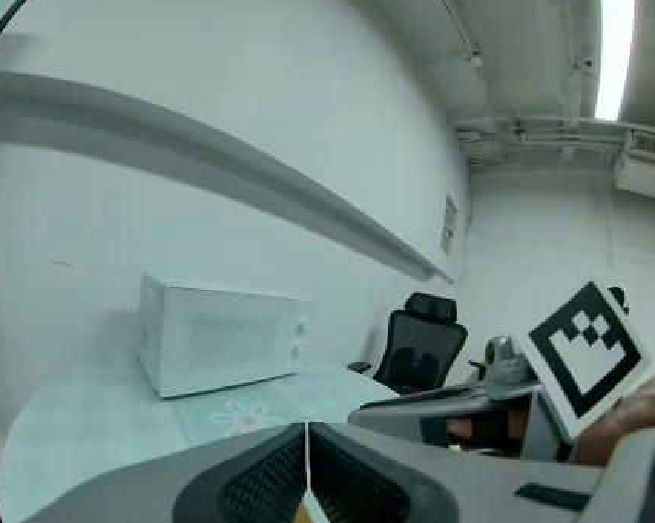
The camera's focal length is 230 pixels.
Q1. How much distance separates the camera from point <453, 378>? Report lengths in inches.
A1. 94.4 inches.

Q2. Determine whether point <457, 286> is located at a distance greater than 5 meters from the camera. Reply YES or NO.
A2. NO.

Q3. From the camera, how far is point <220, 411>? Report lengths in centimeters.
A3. 39.0 centimeters.

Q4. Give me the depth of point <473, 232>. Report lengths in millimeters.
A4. 2793 millimeters.

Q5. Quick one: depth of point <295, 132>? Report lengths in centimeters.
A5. 88.8 centimeters.

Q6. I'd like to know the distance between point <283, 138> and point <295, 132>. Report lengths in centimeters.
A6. 7.2 centimeters.

